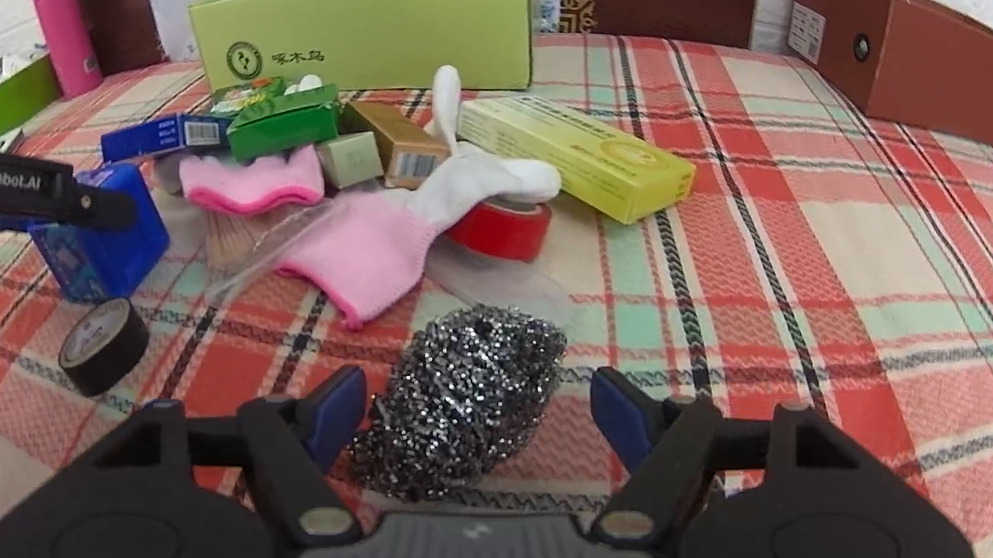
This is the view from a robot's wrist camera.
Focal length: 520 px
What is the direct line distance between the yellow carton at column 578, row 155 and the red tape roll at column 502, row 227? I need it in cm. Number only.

5.6

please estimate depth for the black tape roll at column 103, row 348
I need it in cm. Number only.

16.8

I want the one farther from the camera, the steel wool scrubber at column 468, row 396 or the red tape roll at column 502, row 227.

red tape roll

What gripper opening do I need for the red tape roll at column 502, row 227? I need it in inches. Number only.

0.9

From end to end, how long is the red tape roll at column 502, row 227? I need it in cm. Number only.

4.1

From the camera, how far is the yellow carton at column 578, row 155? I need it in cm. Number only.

23.2

